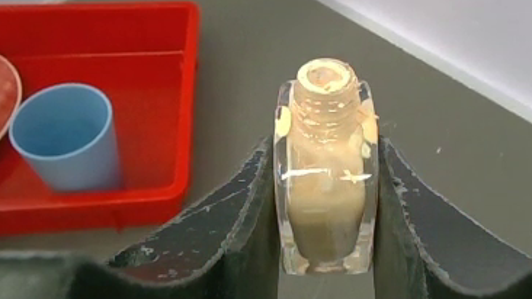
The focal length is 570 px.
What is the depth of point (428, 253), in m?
0.079
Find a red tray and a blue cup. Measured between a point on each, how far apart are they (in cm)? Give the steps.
Red tray: pixel (133, 50), depth ≈ 75.6 cm
Blue cup: pixel (61, 129), depth ≈ 56.1 cm
Gap in the image plane ≈ 8.6 cm
Depth gap = 75.6 - 56.1 = 19.5 cm
Distance = √(gap in the image plane² + depth gap²) = √(8.6² + 19.5²) = 21.3 cm
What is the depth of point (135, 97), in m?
0.713
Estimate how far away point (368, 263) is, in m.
0.124
